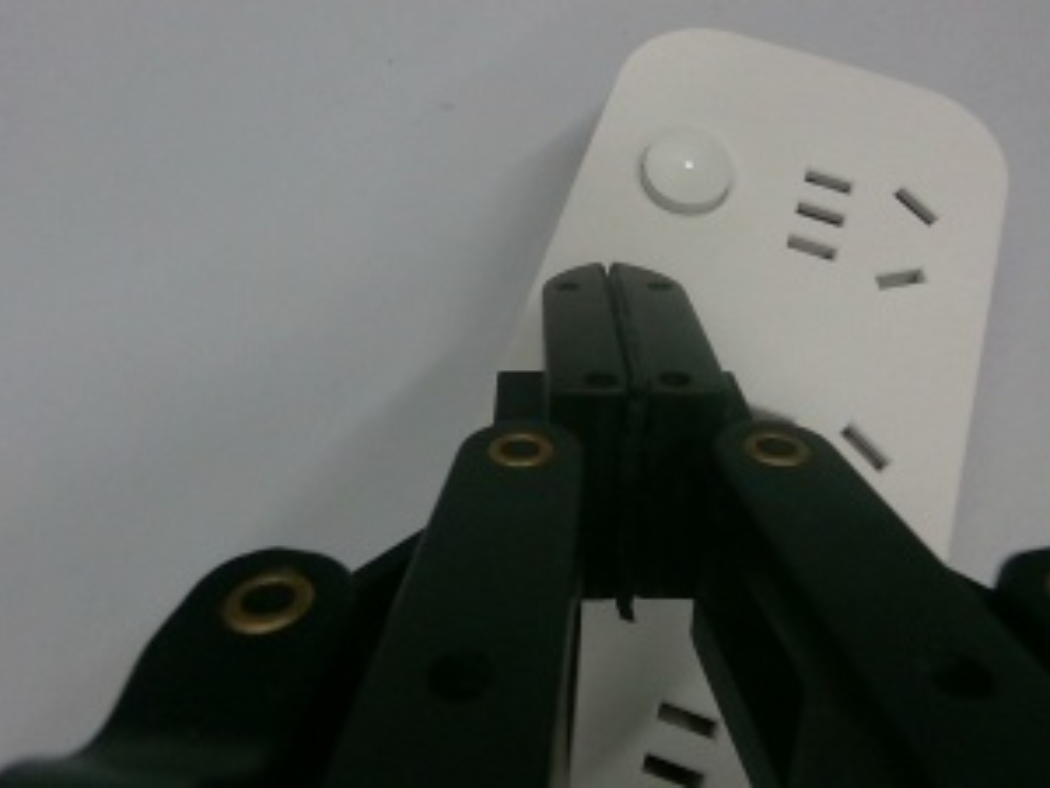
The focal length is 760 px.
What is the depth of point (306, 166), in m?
0.160
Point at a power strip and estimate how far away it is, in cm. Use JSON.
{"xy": [792, 180], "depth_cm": 12.5}
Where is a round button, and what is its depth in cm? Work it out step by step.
Pixel: (684, 162)
Edges: (642, 171), (729, 171)
Size in the image = 729 - 642 = 87 px
True size ≈ 1.4 cm
Distance = focal length × true size / size in the image = 760 × 1.4 / 87 = 12.2 cm
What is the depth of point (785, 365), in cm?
11.4
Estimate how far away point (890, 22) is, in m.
0.175
